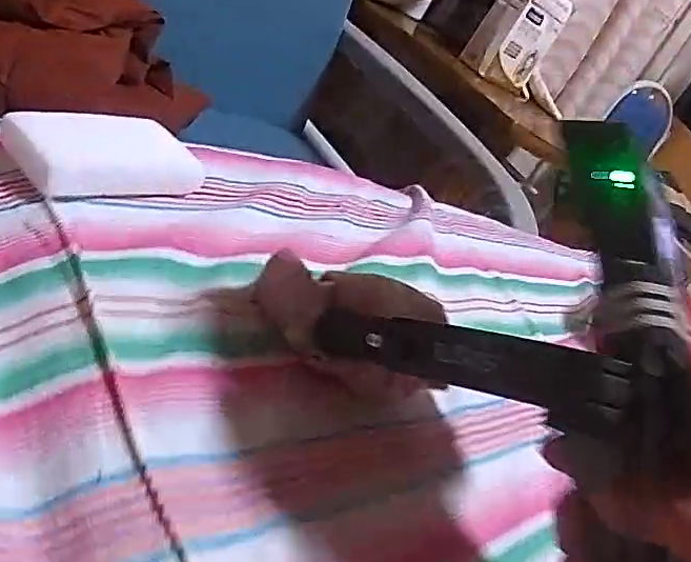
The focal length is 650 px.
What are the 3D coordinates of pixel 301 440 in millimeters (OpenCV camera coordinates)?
(-17, 64, 255)

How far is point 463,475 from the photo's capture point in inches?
12.13

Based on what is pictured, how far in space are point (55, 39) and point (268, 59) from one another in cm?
46.6

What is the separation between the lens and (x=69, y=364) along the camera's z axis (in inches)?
8.55

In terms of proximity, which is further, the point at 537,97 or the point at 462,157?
the point at 537,97

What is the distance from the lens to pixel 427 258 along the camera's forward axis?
1.445ft

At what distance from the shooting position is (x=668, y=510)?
0.169 metres

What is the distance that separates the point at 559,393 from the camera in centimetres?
18.6

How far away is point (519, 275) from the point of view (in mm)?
553

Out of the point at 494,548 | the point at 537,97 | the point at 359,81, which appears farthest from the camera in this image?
the point at 537,97

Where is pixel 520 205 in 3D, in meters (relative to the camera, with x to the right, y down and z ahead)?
(0.223, -0.102, 0.804)

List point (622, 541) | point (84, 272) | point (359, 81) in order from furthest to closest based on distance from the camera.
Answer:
1. point (359, 81)
2. point (84, 272)
3. point (622, 541)

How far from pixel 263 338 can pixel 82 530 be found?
0.132 metres

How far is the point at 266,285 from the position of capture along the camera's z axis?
28.3 centimetres

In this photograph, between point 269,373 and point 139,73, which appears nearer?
point 269,373

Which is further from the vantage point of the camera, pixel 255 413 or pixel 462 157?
pixel 462 157

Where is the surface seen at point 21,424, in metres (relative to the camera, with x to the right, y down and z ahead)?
(-0.110, 0.047, 0.197)

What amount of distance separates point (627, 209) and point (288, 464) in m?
0.156

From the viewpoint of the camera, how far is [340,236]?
0.406 metres

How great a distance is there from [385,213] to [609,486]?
315mm

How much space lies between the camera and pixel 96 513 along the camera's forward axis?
0.181m

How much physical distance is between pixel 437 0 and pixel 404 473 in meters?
1.313

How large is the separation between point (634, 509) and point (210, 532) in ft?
0.453
